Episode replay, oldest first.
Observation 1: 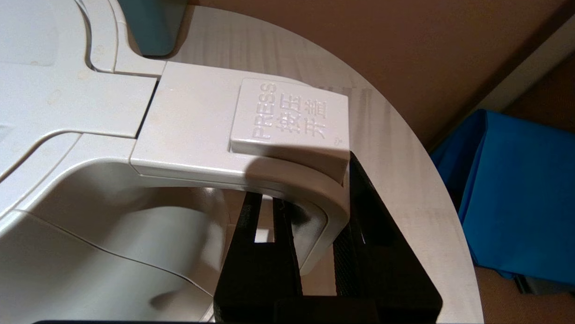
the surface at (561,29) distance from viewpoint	15 inches.
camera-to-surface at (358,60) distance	18 inches.
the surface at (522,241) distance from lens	17 inches.
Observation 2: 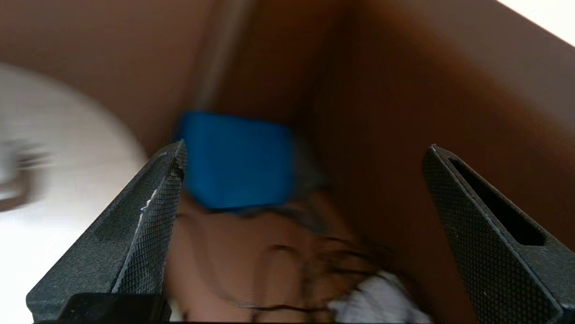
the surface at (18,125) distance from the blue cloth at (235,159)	16 inches.
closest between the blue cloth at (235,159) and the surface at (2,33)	The surface at (2,33).
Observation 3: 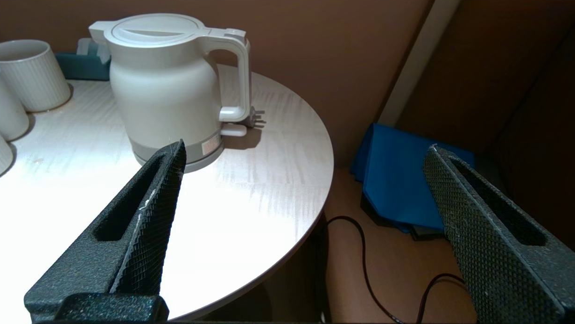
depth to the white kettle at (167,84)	13 inches.
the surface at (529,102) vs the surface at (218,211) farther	The surface at (529,102).
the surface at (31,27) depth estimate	25 inches.
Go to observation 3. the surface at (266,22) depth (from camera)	25 inches.
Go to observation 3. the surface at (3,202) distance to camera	14 inches.
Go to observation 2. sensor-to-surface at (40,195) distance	13 inches.
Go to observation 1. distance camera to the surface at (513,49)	16 inches.
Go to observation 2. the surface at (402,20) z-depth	23 inches.
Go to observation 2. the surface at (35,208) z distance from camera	13 inches.
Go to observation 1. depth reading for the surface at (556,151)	17 inches.
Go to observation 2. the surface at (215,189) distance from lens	27 inches.
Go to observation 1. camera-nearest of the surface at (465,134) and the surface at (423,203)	The surface at (423,203).
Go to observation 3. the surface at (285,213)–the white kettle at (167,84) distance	8 inches.
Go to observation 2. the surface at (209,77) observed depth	28 inches.
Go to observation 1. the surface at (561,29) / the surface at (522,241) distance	12 inches.
